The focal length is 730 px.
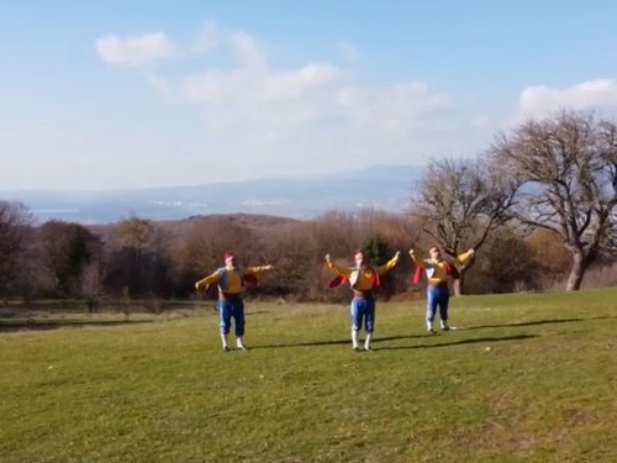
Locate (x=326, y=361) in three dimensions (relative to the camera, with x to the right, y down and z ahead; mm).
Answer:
(414, 2981, 16857)

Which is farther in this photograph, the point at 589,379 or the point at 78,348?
the point at 78,348

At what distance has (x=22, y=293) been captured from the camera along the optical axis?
263ft

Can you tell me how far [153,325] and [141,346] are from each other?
9640 mm

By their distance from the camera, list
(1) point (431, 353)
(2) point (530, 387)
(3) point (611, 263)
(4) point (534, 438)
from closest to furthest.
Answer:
1. (4) point (534, 438)
2. (2) point (530, 387)
3. (1) point (431, 353)
4. (3) point (611, 263)

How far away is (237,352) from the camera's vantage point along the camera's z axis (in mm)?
19225

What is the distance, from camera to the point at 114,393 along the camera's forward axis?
15213 mm

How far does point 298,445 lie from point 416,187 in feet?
150

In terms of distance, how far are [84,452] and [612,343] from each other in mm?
11596

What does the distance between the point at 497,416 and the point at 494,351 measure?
5.40 meters

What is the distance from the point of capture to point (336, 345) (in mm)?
19424

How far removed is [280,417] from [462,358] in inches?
213

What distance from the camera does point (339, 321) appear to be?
2593 centimetres

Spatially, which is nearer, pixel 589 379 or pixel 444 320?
pixel 589 379

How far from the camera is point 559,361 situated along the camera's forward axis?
48.8 ft

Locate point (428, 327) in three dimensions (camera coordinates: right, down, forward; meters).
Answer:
(3.45, 2.76, 20.87)

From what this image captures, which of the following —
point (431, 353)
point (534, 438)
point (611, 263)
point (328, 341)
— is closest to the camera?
point (534, 438)

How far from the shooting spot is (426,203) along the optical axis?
2102 inches

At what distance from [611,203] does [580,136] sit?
463cm

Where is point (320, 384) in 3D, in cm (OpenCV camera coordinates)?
(23, 302, 1445)

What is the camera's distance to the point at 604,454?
30.7ft

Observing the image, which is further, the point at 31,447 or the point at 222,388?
the point at 222,388

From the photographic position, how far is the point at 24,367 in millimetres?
19485
